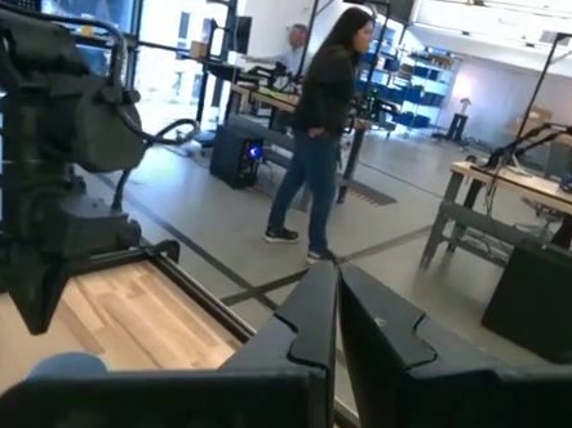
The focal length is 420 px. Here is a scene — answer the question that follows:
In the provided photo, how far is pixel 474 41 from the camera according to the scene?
4.392 m

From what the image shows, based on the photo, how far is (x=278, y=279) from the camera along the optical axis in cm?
247.5

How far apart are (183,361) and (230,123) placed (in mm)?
3178

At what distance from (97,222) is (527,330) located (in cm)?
255.2

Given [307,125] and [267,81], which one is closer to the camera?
[307,125]

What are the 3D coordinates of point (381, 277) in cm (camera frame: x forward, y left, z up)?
(272.4, -62.0, -41.3)

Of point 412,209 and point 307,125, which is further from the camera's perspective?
point 412,209

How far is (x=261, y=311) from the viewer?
2.160 meters

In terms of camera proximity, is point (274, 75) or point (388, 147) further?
point (388, 147)

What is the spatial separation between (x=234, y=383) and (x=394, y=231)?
363.4 cm

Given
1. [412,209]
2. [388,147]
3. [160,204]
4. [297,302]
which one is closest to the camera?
[297,302]

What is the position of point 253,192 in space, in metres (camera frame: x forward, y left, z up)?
(3.628, 0.270, 0.182)

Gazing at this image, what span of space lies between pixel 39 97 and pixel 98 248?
136 millimetres

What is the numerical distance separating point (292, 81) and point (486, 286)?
2.226 m

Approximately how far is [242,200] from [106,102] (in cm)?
310.2

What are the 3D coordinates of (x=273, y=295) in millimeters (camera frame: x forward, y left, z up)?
(2304, 67, -442)

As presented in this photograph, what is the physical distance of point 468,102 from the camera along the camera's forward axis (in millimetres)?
4438

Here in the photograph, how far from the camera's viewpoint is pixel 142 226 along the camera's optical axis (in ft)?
8.853

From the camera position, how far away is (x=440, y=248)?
3305 mm

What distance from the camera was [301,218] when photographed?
335.2cm

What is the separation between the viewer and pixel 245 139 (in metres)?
3.480

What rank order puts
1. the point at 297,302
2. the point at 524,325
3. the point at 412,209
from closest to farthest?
1. the point at 297,302
2. the point at 524,325
3. the point at 412,209

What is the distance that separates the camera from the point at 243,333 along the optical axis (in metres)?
0.705
